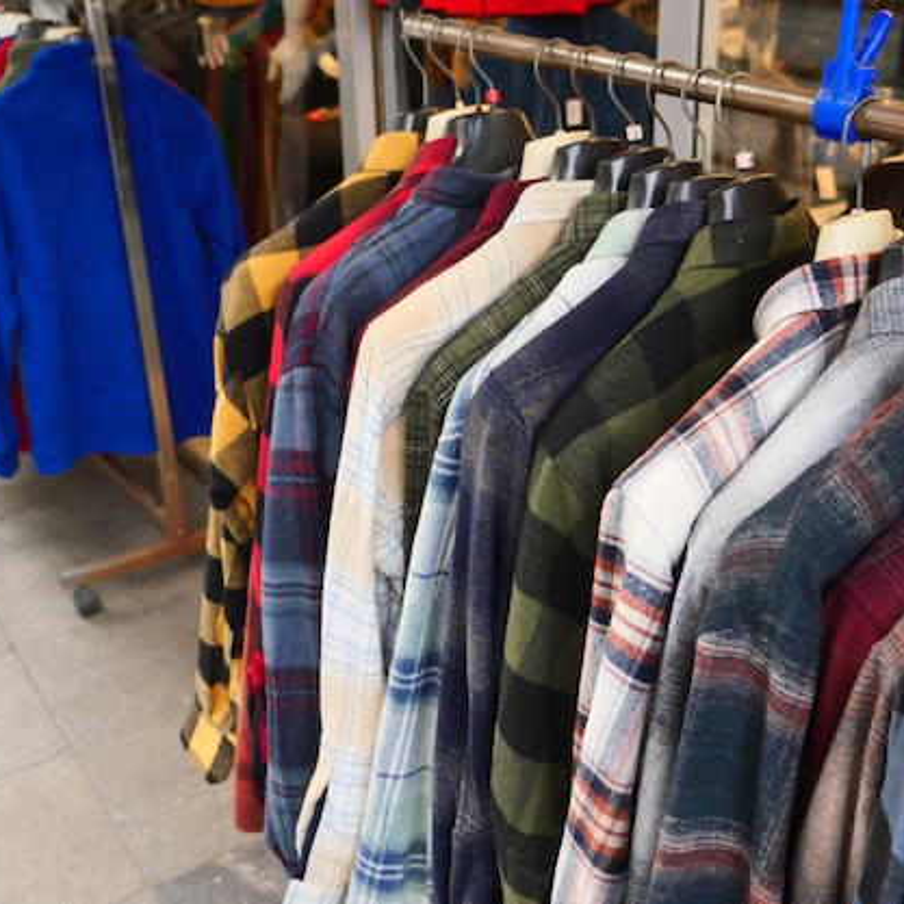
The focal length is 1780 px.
Q1. Camera-to-shirt collar at pixel (748, 239) range? Reply in plain English.
A1. Approximately 1.3 m.

Q2. does the camera sit more than 2 m from the point at (770, 762)
Write 1 for yes and 0 for no.
A2. 0

Q3. How far away from the viewer does the point at (228, 621) sit? Reply in plain English.
A3. Maybe 1.8 m.

Q4. How far off is the point at (738, 705) from whoever took this picture? Reply in plain English.
A4. Close to 1.2 m.

Q5. What distance separates the point at (855, 280) from the camera? Reply in plain English.
A5. Maybe 1.3 m.

